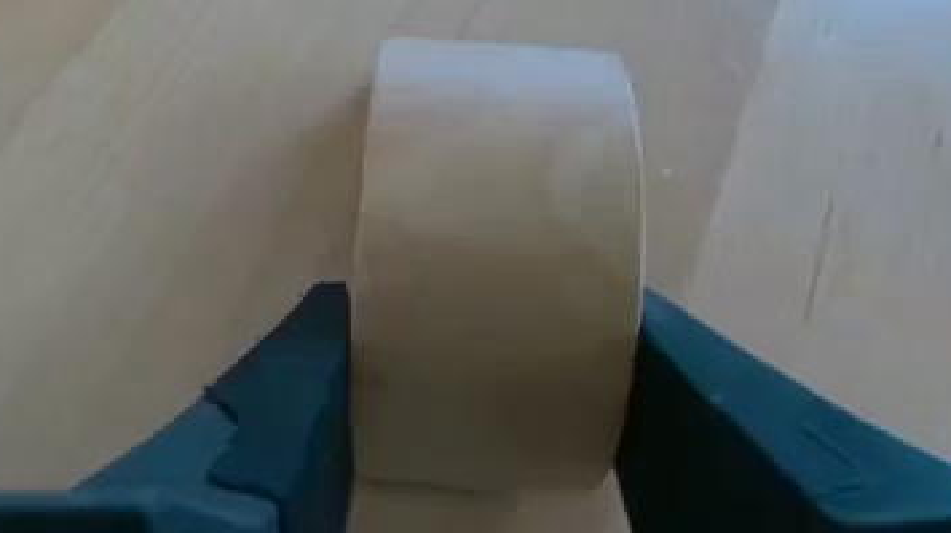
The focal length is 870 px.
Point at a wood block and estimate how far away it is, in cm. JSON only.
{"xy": [499, 266], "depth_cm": 9.0}
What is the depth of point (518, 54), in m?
0.105
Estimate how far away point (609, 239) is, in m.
0.091
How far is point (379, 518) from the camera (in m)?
0.101
